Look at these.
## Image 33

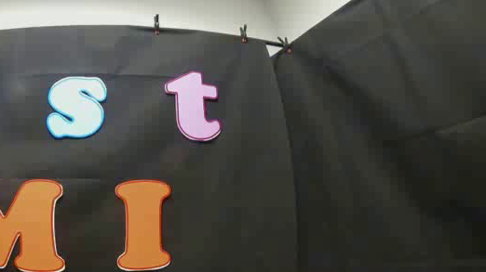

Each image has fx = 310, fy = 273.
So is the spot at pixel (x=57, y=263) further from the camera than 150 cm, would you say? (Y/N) N
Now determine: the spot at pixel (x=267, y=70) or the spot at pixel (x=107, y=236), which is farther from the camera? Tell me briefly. The spot at pixel (x=267, y=70) is more distant.
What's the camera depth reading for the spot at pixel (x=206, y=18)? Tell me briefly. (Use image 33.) It's 194.7 cm away.
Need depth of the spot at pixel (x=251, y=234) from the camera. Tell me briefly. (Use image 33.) About 99.1 cm.
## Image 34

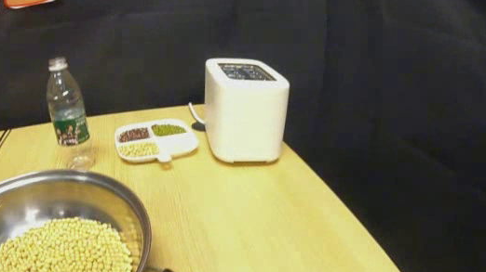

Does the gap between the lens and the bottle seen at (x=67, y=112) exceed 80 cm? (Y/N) N
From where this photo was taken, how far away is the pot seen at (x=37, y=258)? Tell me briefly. It's 25.8 cm away.
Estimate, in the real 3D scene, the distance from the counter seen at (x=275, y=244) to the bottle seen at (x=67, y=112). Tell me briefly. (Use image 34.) Approximately 39.0 cm.
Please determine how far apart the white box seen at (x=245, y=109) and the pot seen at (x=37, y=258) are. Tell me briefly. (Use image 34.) My estimate is 38.6 cm.
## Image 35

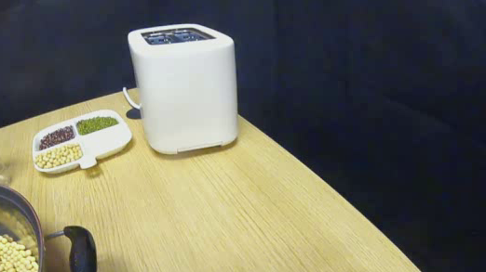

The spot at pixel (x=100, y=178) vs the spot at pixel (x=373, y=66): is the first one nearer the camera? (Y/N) Y
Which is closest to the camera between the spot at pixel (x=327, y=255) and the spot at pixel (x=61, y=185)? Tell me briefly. Going with the spot at pixel (x=327, y=255).
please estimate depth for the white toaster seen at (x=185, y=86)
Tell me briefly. The depth is 34.2 cm.
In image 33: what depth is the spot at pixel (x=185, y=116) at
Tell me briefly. Close to 103.1 cm.
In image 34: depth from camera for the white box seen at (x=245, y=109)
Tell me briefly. I'd say 48.0 cm.
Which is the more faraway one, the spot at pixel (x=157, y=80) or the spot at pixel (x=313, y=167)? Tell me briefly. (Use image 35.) That would be the spot at pixel (x=313, y=167).
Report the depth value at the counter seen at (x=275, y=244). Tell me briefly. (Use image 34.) Looks like 34.7 cm.
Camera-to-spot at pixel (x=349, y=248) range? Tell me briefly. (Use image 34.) 34.7 cm.
